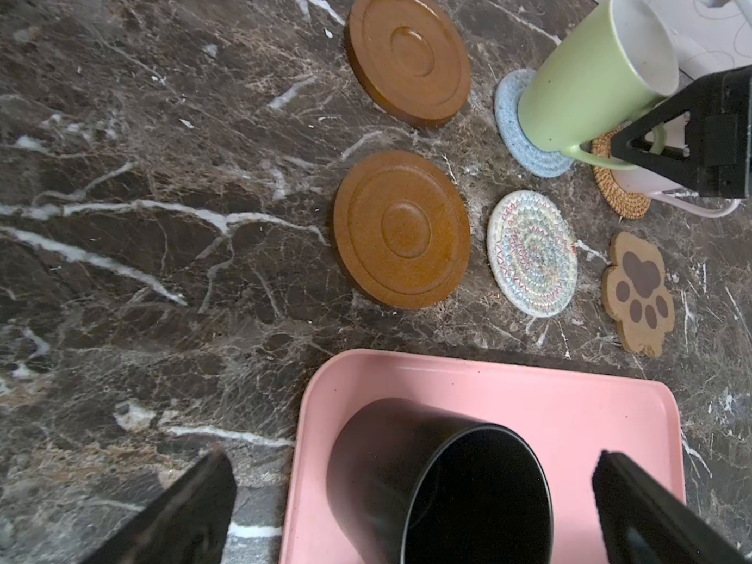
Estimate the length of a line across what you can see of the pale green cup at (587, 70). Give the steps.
Real span ≈ 8.4 cm
Edge pixels: (553, 51), (650, 105)
Span in the image = √((650 − 553)² + (105 − 51)²) = 111 px
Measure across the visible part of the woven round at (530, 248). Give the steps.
Real span ≈ 10.5 cm
Edge pixels: (525, 190), (538, 316)
Span in the image = √((538 − 525)² + (316 − 190)²) = 127 px
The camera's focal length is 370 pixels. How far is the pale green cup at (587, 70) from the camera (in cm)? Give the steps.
Distance from the camera = focal length × real span / span in the image = 370 × 8.4 / 111 = 28.0 cm
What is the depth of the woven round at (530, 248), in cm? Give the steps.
Distance from the camera = focal length × real span / span in the image = 370 × 10.5 / 127 = 30.6 cm
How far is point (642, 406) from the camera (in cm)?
36.3
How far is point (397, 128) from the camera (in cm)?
28.3
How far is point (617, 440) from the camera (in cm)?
33.9
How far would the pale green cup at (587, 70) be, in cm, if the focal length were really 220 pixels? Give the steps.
Distance from the camera = focal length × real span / span in the image = 220 × 8.4 / 111 = 16.6 cm
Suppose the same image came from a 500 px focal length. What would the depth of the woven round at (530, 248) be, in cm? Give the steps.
Distance from the camera = focal length × real span / span in the image = 500 × 10.5 / 127 = 41.3 cm
